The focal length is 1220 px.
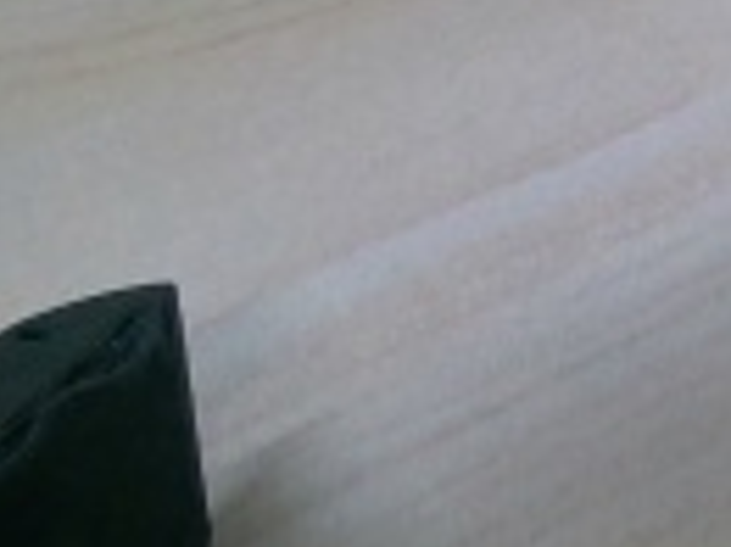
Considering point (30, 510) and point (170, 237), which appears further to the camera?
point (170, 237)

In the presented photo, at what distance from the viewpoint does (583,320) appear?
106mm

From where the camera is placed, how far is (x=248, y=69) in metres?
0.126

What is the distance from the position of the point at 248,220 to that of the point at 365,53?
21mm

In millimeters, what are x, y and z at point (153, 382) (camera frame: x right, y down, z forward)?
(-14, 7, 87)

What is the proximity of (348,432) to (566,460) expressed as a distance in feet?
0.062

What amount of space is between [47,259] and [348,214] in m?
0.028

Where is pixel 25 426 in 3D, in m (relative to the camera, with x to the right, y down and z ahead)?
(-0.019, 0.009, 0.077)

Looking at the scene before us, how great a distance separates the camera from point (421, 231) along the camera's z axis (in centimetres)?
11.4

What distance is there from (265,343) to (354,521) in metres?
0.019

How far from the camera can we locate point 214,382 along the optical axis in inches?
4.38

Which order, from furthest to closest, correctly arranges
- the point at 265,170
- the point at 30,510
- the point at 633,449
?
the point at 265,170
the point at 633,449
the point at 30,510

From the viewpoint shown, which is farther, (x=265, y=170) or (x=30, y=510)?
(x=265, y=170)

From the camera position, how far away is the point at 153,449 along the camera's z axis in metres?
0.087

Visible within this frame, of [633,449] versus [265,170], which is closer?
[633,449]

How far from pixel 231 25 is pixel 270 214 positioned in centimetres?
2.3

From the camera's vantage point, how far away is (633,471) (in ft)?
0.325

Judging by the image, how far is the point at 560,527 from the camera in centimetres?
9.8

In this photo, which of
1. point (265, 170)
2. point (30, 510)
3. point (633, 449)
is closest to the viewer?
point (30, 510)

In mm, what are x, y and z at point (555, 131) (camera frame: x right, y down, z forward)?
(18, -14, 116)

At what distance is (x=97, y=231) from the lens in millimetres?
121

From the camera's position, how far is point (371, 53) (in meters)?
0.125

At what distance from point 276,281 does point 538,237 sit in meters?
0.024
